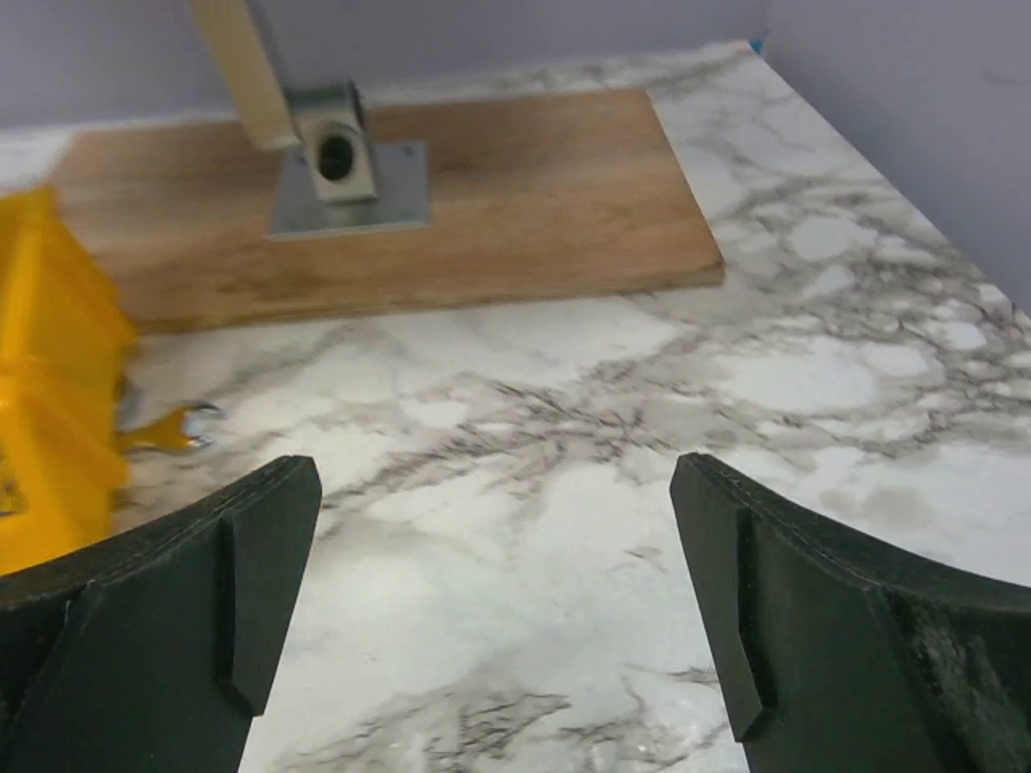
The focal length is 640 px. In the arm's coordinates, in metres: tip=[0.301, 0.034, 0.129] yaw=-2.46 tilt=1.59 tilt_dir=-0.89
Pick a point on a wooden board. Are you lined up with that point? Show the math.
Wooden board: pixel (485, 194)
Where the gripper would land, going straight down: (517, 650)
Gap right in the image ≈ -0.017 m
Gap up in the image ≈ 0.283 m
Image right, in the arm's axes = (cos(yaw), sin(yaw)) = (cos(-2.46), sin(-2.46)) = (-0.777, -0.630)
Image up, in the arm's axes = (-sin(yaw), cos(yaw)) = (0.630, -0.777)
Move = gap right · image right + gap up · image up = -0.017 · (-0.777, -0.630) + 0.283 · (0.630, -0.777) = (0.191, -0.209) m
Goal = tip + move = (0.301, 0.034) + (0.191, -0.209) = (0.492, -0.175) m
Length of the move = √(0.191² + (-0.209)²) = 0.283 m
Lined up (within 0.02 m)? 0.283 ≥ 0.02, so no
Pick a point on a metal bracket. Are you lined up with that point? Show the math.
Metal bracket: pixel (340, 161)
Where the gripper would land, going straight down: (517, 650)
Gap right in the image ≈ -0.097 m
Gap up in the image ≈ 0.258 m
Image right, in the arm's axes = (cos(yaw), sin(yaw)) = (cos(-2.46), sin(-2.46)) = (-0.777, -0.630)
Image up, in the arm's axes = (-sin(yaw), cos(yaw)) = (0.630, -0.777)
Move = gap right · image right + gap up · image up = -0.097 · (-0.777, -0.630) + 0.258 · (0.630, -0.777) = (0.238, -0.139) m
Goal = tip + move = (0.301, 0.034) + (0.238, -0.139) = (0.539, -0.105) m
Length of the move = √(0.238² + (-0.139)²) = 0.276 m
Lined up (within 0.02 m)? 0.276 ≥ 0.02, so no
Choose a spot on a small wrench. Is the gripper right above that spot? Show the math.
Small wrench: pixel (169, 425)
Where the gripper would land, going straight down: (517, 650)
Gap right in the image ≈ -0.171 m
Gap up in the image ≈ 0.110 m
Image right, in the arm's axes = (cos(yaw), sin(yaw)) = (cos(-2.46), sin(-2.46)) = (-0.777, -0.630)
Image up, in the arm's axes = (-sin(yaw), cos(yaw)) = (0.630, -0.777)
Move = gap right · image right + gap up · image up = -0.171 · (-0.777, -0.630) + 0.110 · (0.630, -0.777) = (0.202, 0.022) m
Goal = tip + move = (0.301, 0.034) + (0.202, 0.022) = (0.503, 0.056) m
Length of the move = √(0.202² + 0.022²) = 0.203 m
Lined up (within 0.02 m)? 0.203 ≥ 0.02, so no
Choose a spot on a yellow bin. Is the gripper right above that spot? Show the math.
Yellow bin: pixel (49, 371)
Where the gripper would land, going straight down: (517, 650)
Gap right in the image ≈ -0.166 m
Gap up in the image ≈ 0.074 m
Image right, in the arm's axes = (cos(yaw), sin(yaw)) = (cos(-2.46), sin(-2.46)) = (-0.777, -0.630)
Image up, in the arm's axes = (-sin(yaw), cos(yaw)) = (0.630, -0.777)
Move = gap right · image right + gap up · image up = -0.166 · (-0.777, -0.630) + 0.074 · (0.630, -0.777) = (0.176, 0.047) m
Goal = tip + move = (0.301, 0.034) + (0.176, 0.047) = (0.477, 0.081) m
Length of the move = √(0.176² + 0.047²) = 0.182 m
Lined up (within 0.02 m)? 0.182 ≥ 0.02, so no
